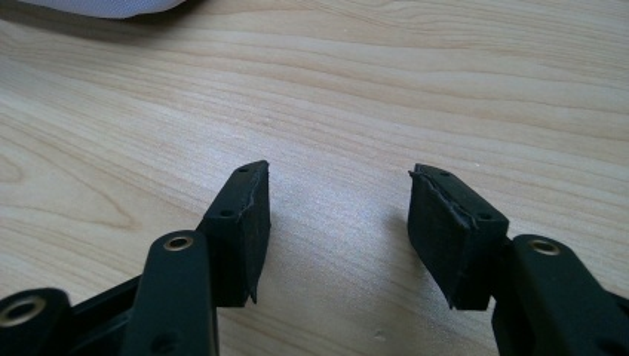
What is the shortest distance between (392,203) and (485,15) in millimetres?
126

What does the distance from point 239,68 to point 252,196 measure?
0.088 meters

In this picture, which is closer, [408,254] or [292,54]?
[408,254]

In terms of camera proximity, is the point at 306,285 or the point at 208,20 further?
the point at 208,20

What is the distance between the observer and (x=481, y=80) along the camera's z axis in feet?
0.475

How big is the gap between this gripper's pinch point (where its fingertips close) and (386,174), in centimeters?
2.2

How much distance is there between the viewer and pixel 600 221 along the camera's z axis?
4.41 inches

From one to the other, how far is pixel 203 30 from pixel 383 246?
0.134 m

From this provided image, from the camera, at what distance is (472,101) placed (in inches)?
5.45

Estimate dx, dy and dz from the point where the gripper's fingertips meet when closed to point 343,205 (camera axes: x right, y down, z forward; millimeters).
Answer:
(2, 1, 2)

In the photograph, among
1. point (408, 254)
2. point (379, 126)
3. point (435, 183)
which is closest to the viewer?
point (435, 183)

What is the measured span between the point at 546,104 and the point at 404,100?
0.062 meters

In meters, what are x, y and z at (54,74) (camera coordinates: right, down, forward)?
(-0.116, -0.046, 0.143)

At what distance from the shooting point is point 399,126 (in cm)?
13.1

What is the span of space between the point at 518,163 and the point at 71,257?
162mm

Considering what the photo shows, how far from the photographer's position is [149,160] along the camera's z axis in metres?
0.122

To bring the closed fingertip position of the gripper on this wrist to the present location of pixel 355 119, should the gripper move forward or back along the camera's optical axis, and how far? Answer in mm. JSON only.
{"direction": "forward", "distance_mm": 20}

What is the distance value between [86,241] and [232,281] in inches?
2.65

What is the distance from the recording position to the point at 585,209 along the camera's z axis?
0.114 meters

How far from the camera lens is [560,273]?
0.192ft

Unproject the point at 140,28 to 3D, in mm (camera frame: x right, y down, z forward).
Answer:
(-86, -75, 159)

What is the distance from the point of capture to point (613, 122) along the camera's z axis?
0.440ft

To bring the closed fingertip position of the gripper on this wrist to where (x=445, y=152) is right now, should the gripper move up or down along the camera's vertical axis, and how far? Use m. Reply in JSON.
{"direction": "up", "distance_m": 0.019}

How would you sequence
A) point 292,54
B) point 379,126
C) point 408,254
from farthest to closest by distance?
1. point 292,54
2. point 379,126
3. point 408,254

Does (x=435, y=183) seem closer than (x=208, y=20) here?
Yes

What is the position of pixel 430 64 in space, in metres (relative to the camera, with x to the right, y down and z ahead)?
(0.055, -0.053, 0.149)

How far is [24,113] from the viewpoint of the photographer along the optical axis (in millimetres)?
132
